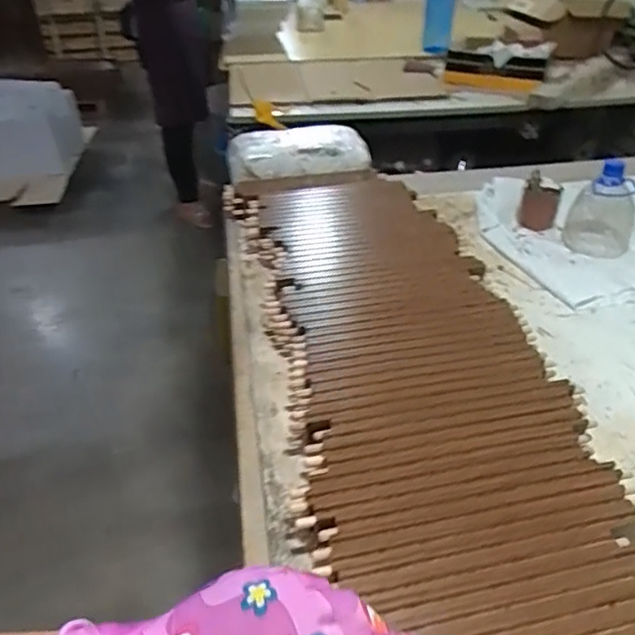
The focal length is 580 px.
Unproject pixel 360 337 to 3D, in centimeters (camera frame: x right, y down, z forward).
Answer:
(4.9, 2.3, 66.2)

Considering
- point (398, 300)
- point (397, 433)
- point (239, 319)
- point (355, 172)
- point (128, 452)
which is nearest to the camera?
point (397, 433)

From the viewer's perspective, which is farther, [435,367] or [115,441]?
[115,441]

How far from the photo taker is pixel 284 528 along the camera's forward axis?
519 mm

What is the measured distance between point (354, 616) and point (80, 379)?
7.416 ft

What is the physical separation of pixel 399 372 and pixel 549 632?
0.277m

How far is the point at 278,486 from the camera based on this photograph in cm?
55.7

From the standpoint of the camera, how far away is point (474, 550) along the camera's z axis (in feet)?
1.474

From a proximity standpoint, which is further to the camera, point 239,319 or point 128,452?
point 128,452

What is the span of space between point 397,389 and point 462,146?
5.507ft

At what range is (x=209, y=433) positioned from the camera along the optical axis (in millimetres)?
1829

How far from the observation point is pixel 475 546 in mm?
451

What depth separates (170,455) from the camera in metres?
1.838

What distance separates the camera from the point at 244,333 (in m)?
0.770

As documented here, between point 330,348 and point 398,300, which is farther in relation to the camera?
point 398,300

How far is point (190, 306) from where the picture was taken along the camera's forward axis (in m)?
2.335

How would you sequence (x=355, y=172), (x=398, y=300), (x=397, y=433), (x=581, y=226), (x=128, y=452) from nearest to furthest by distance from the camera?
1. (x=397, y=433)
2. (x=398, y=300)
3. (x=581, y=226)
4. (x=355, y=172)
5. (x=128, y=452)

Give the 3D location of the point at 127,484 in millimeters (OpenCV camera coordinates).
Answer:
(-599, 527, 1809)

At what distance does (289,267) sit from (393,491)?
0.397 m

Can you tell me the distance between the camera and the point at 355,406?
0.572m

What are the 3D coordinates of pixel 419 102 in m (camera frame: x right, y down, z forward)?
(0.274, -0.575, 1.554)

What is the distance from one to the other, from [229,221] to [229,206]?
2.7 cm

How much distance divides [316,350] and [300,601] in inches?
14.79
